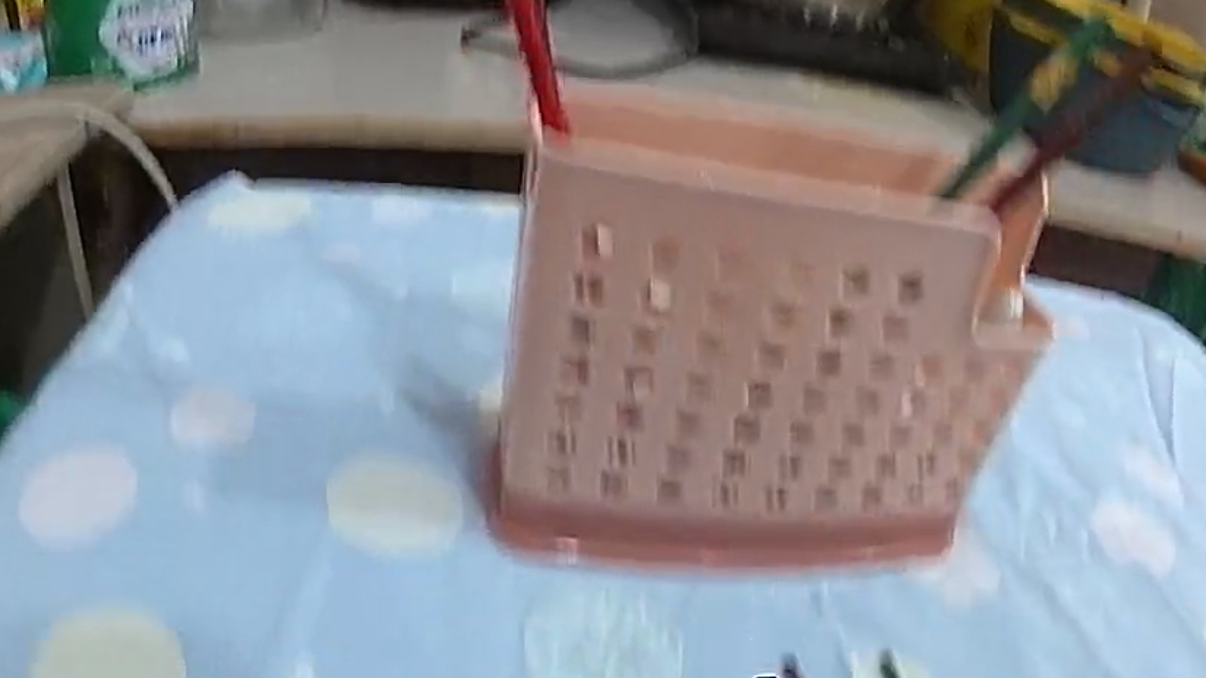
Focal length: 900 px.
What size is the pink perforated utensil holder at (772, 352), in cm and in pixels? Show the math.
Physical span ≈ 15.7 cm
Edges: (754, 568), (804, 118)
Span in pixels = √((804 − 754)² + (568 − 118)²) = 453 px
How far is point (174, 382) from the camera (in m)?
0.354
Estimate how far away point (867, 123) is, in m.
0.674
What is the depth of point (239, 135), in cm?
56.5
